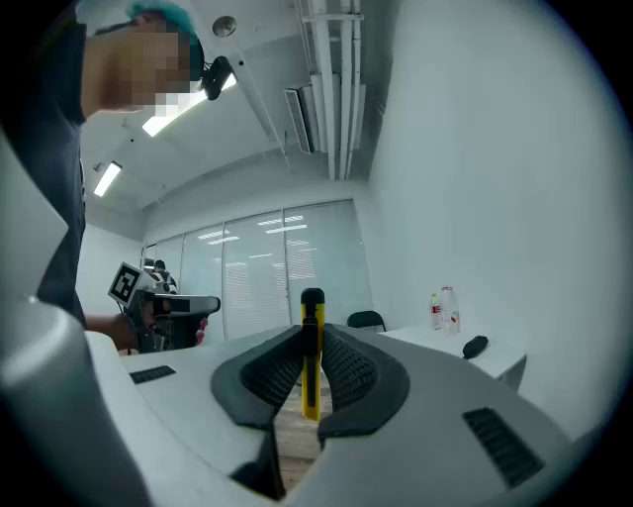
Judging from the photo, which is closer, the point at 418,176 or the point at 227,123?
the point at 418,176

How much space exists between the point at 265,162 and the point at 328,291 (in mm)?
2622

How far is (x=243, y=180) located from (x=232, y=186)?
0.821 ft

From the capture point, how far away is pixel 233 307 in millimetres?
2048

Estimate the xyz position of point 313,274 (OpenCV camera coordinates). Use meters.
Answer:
(-0.041, 0.334, 2.039)

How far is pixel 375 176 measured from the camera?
6.104 feet

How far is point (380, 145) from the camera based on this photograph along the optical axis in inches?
57.41

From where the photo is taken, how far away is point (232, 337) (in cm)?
193.8

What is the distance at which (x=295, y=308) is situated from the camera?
77.21 inches

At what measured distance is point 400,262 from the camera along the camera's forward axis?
1.467m

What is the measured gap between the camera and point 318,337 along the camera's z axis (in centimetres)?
9.7

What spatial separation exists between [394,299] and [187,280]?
341.6cm

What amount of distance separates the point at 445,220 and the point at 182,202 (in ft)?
14.725

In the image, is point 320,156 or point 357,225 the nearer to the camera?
point 357,225

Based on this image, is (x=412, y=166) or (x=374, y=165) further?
(x=374, y=165)

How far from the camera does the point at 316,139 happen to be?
67.16 inches

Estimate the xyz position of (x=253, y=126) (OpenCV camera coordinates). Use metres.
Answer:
(-0.967, -1.931, 1.824)
